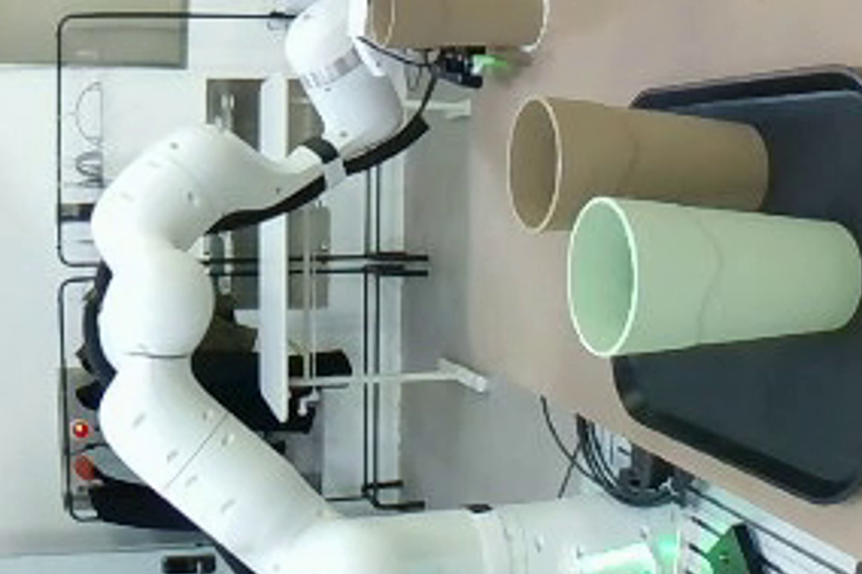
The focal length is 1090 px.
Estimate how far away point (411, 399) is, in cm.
439.2
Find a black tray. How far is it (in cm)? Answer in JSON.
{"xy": [778, 408], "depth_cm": 69.4}
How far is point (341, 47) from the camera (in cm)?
118.0
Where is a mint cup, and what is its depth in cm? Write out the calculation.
Location: (663, 274)
Edge pixels: (714, 211), (714, 341)
Apparent span = 341 - 211 = 130 px
Real span ≈ 7.2 cm
Depth = focal length × real span / apparent span = 1090 × 7.2 / 130 = 60.4 cm
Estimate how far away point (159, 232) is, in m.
1.05
